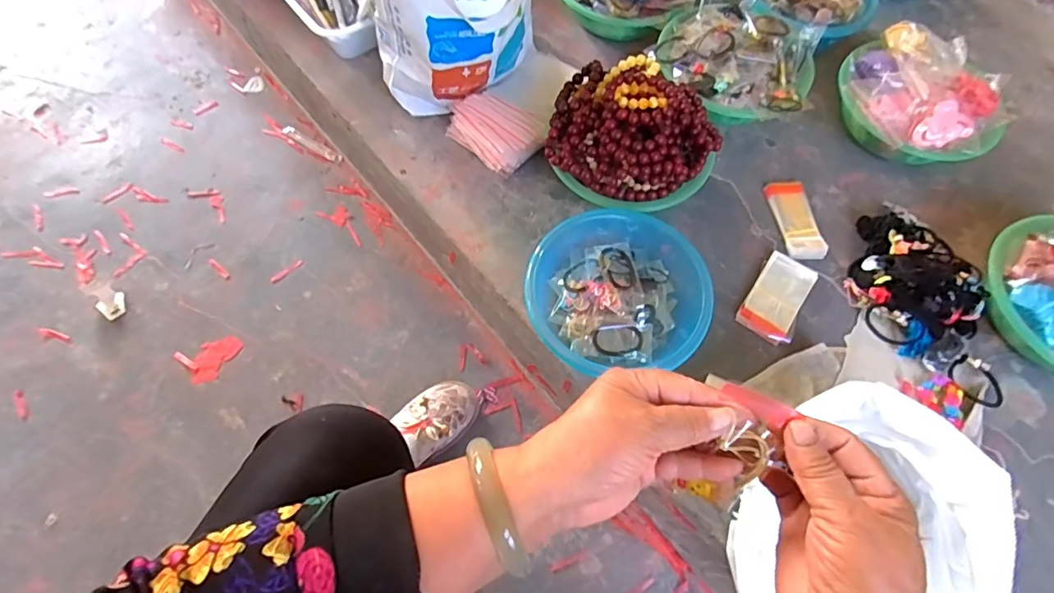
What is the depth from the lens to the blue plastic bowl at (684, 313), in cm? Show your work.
Edges: (524, 293), (714, 293)
Real size across the line of sight: about 24.9 cm
Size in the image = 714 - 524 = 190 px
Focal length: about 510 px
Depth = focal length * real size / size in the image = 510 * 24.9 / 190 = 66.8 cm
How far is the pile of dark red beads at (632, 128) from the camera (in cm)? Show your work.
Edges: (543, 144), (722, 143)
Real size across the line of sight: about 25.2 cm
Size in the image = sqrt((722 - 543)^2 + (144 - 143)^2) = 179 px
Depth = focal length * real size / size in the image = 510 * 25.2 / 179 = 71.8 cm
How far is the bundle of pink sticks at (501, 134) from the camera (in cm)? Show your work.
Edges: (457, 102), (529, 158)
Real size across the line of sight: about 13.8 cm
Size in the image = sqrt((529 - 457)^2 + (158 - 102)^2) = 91 px
Depth = focal length * real size / size in the image = 510 * 13.8 / 91 = 77.3 cm
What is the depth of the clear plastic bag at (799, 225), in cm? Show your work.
Edges: (780, 181), (812, 260)
Real size across the line of sight: about 12.6 cm
Size in the image = sqrt((812 - 780)^2 + (260 - 181)^2) = 85 px
Depth = focal length * real size / size in the image = 510 * 12.6 / 85 = 75.6 cm
